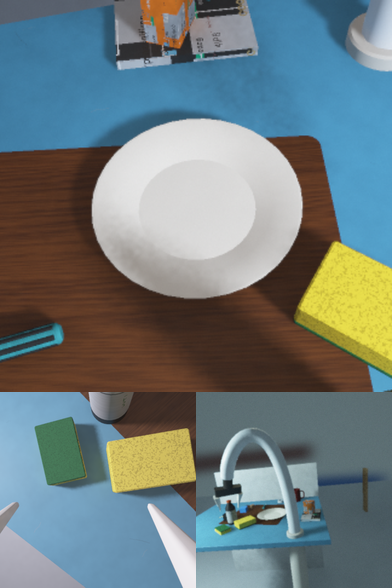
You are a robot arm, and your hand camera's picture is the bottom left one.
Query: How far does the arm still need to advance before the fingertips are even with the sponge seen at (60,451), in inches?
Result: 5.5 in from the fingertips.
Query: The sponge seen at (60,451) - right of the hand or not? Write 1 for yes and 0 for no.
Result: 0
